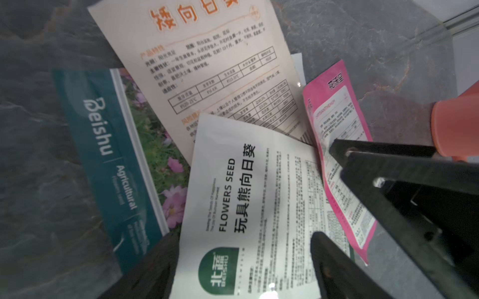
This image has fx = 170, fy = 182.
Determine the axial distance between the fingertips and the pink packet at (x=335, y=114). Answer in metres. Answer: about 0.108 metres
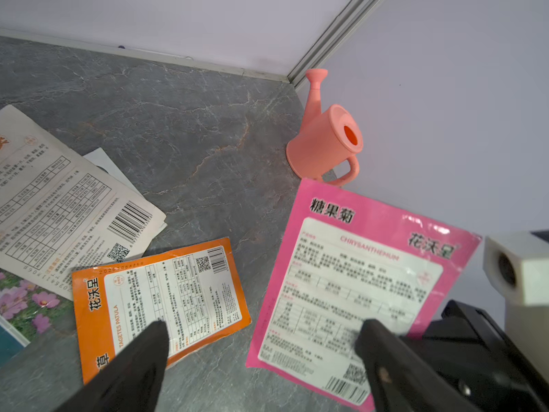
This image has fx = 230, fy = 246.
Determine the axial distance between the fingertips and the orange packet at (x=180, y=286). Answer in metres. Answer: about 0.137 metres
